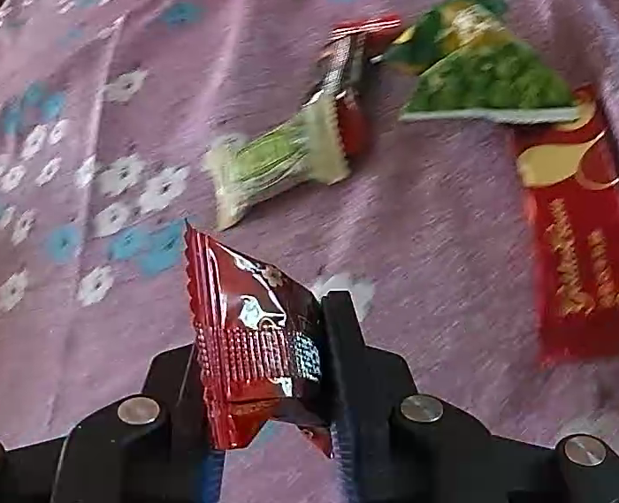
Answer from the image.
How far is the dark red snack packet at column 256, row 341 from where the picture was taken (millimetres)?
89 millimetres

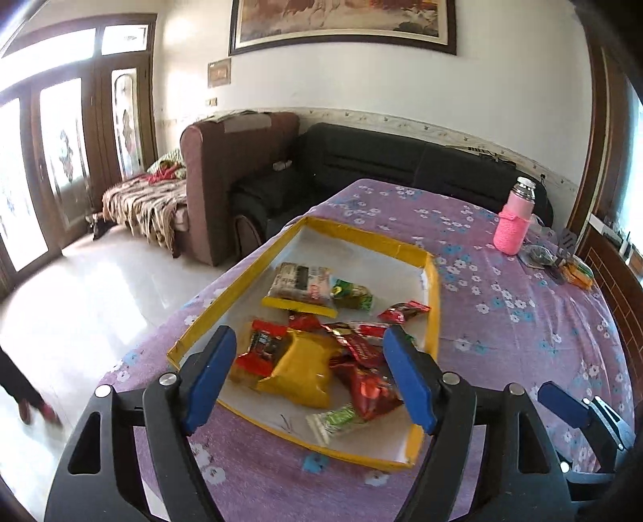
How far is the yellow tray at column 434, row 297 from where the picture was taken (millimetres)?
285 millimetres

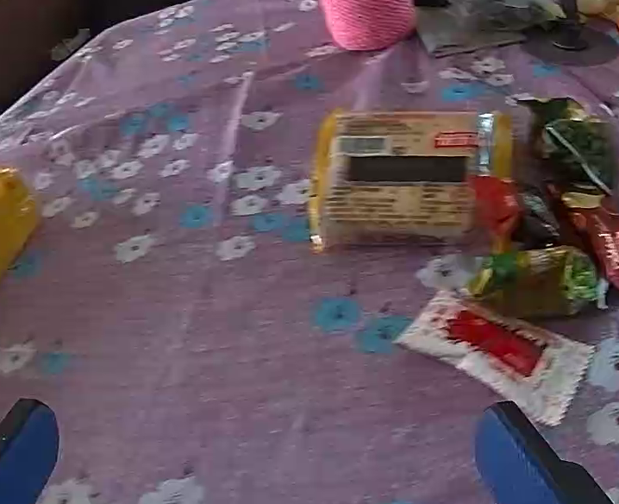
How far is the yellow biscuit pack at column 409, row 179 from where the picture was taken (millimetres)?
250 millimetres

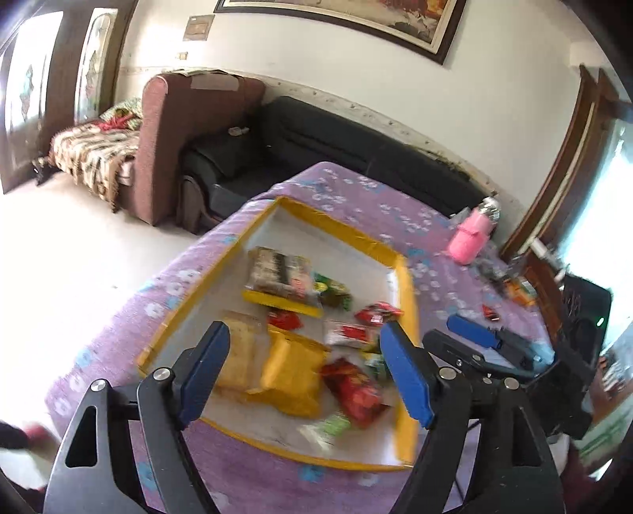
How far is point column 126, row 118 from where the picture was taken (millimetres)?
1437 millimetres

